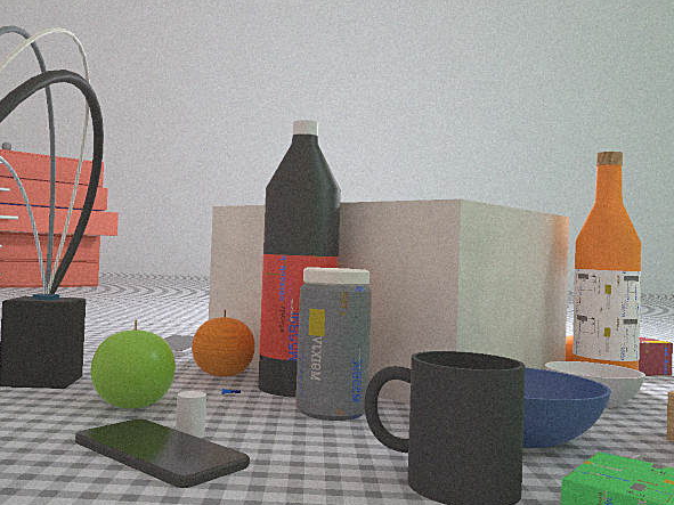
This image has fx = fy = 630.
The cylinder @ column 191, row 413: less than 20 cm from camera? No
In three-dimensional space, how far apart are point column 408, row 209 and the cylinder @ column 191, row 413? Straight line: 32.3 cm.
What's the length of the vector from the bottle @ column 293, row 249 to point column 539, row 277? They're about 33.0 cm apart.
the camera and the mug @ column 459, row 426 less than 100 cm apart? Yes
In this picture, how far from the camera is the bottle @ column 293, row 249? 69.6 cm.
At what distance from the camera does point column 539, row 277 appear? Depth: 82.2 cm.
